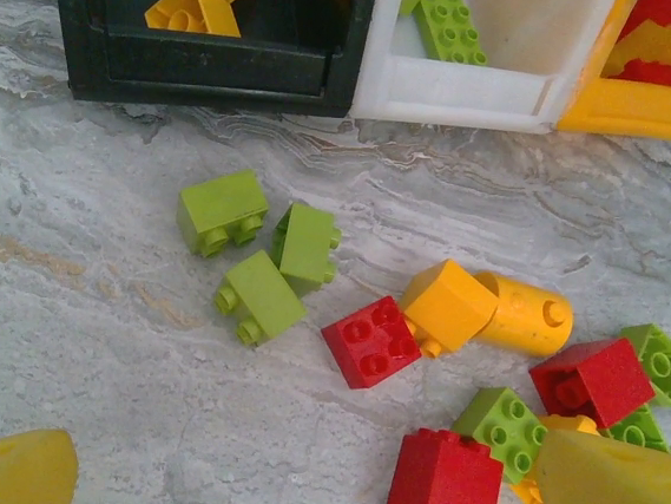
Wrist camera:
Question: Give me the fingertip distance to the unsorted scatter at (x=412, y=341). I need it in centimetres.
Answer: 12.4 centimetres

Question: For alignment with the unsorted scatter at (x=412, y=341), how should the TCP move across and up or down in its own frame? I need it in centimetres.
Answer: 4.8 centimetres right, then 4.1 centimetres down

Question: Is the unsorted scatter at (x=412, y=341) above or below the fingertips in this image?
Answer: above

